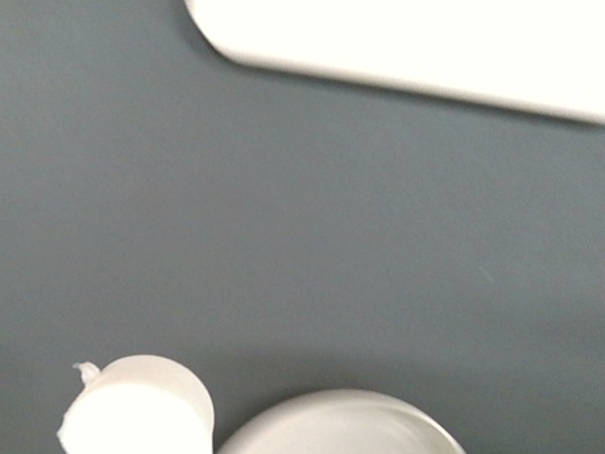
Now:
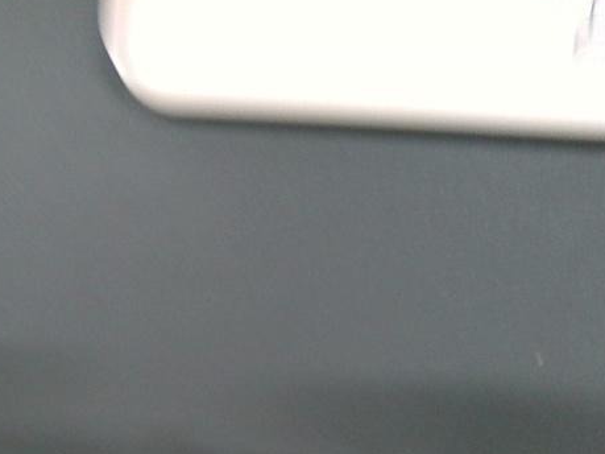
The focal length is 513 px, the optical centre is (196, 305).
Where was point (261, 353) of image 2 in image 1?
[296, 269]
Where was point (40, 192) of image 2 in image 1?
[118, 121]
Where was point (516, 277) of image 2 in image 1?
[487, 218]
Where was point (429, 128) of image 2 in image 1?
[438, 96]
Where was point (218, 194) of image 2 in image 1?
[272, 136]
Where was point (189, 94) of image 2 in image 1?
[258, 48]
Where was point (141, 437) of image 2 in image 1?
[193, 337]
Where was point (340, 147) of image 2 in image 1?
[371, 105]
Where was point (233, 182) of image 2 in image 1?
[285, 127]
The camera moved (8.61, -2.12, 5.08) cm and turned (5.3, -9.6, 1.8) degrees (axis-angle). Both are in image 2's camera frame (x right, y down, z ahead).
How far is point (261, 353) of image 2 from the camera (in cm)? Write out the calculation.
Same point in image 1: (296, 269)
Lens distortion: small
Corrected for the turn = (296, 269) rotated by (-5.3, 9.6, -1.8) degrees = (388, 311)
Disparity in x = 388 - 261 = 127 px
Pixels from centre = 388 - 196 = 192 px
Depth = (focal length * move right - pixels from centre * move ahead) / disparity = (513 * 8.61 - 192 * 5.08) / 127 = (4416.93 - 975.36) / 127 = 3441.57 / 127 = 27.1 cm
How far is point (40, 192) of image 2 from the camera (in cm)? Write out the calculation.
Same point in image 1: (118, 121)
Lens distortion: small
Corrected for the turn = (118, 121) rotated by (-5.3, 9.6, -1.8) degrees = (201, 176)
Disparity in x = 201 - 40 = 161 px
Pixels from centre = 201 - 196 = 5 px
Depth = (focal length * move right - pixels from centre * move ahead) / disparity = (513 * 8.61 - 5 * 5.08) / 161 = (4416.93 - 25.4) / 161 = 4391.53 / 161 = 27.3 cm
